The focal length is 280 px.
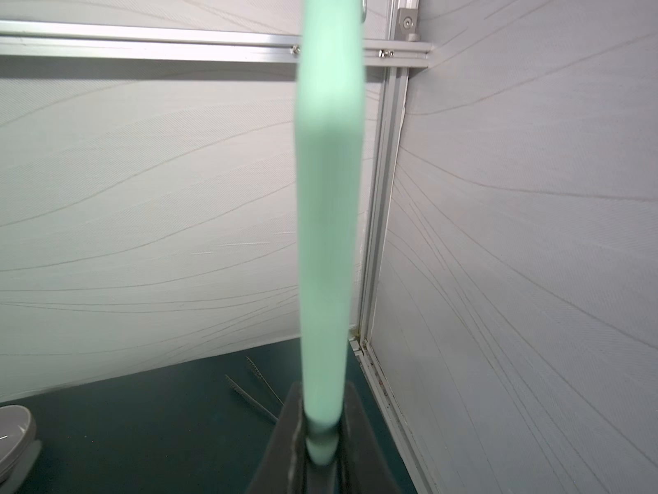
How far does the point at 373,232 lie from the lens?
1.916 ft

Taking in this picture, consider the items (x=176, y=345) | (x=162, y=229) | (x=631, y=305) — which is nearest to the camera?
(x=631, y=305)

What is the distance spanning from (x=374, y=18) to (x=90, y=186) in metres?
0.490

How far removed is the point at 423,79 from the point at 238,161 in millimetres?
316

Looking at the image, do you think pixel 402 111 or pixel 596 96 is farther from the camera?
pixel 402 111

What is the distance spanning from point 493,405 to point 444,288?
0.146 m

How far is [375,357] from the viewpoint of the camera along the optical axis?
26.72 inches

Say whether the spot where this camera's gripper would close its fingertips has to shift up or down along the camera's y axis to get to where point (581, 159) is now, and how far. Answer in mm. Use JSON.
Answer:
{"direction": "up", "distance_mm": 116}

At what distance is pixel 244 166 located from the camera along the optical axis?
0.469m

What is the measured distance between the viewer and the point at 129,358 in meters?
0.587

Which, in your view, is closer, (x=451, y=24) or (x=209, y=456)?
(x=451, y=24)

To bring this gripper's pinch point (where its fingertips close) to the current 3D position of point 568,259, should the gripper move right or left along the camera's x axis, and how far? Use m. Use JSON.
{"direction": "right", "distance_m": 0.213}

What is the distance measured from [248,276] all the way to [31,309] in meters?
0.378

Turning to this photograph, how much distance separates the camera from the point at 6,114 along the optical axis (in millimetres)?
341

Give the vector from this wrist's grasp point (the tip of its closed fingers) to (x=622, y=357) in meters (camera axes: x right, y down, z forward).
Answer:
(0.225, 0.030, 0.124)

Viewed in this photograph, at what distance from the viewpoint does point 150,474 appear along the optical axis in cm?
45.6

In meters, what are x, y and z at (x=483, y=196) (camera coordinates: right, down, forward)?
(0.183, -0.056, 0.336)

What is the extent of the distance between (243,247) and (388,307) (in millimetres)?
327

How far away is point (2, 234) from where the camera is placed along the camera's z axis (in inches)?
15.92

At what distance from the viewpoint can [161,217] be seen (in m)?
0.467

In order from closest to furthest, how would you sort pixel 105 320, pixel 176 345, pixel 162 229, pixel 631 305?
pixel 631 305 → pixel 162 229 → pixel 105 320 → pixel 176 345

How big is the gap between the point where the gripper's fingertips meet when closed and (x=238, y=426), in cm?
53.3

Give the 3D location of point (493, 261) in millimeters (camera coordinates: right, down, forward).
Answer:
(190, 15, 330)

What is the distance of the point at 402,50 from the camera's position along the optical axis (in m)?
0.388

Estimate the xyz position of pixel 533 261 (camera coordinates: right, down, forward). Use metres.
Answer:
(0.202, 0.013, 0.283)

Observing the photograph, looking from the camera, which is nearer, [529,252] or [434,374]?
[529,252]

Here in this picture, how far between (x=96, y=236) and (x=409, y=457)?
65.1 cm
